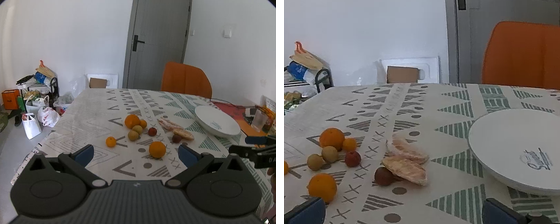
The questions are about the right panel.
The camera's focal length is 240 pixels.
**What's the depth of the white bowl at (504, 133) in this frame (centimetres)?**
The camera is 38.1 cm from the white bowl at (504, 133).

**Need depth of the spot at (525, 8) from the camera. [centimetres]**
Maybe 155.5 cm.

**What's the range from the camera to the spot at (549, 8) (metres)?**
The camera is 1.517 m from the spot at (549, 8).

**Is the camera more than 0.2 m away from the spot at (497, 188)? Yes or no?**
yes

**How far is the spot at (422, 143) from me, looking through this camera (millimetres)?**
Roughly 400 mm.

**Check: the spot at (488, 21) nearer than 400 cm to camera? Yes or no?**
yes

